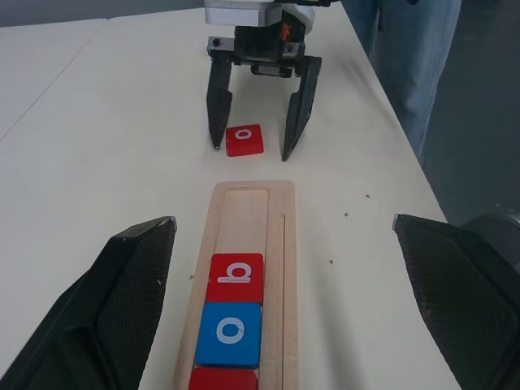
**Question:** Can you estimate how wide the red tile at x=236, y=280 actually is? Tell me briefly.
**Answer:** 0.028 m

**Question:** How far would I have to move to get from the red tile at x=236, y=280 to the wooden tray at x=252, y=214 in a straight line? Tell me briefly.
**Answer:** Close to 0.059 m.

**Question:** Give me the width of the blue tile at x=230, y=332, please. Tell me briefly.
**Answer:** Probably around 0.028 m.

